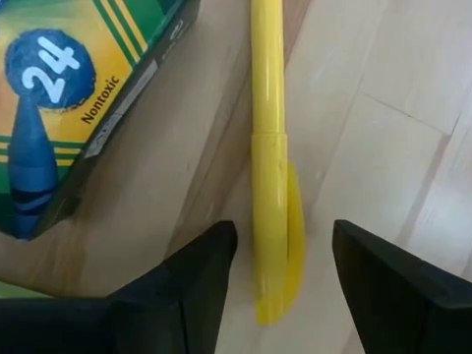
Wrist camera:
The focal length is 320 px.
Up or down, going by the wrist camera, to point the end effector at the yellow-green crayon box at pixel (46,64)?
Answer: up
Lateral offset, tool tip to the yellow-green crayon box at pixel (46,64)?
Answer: left: 0.053m
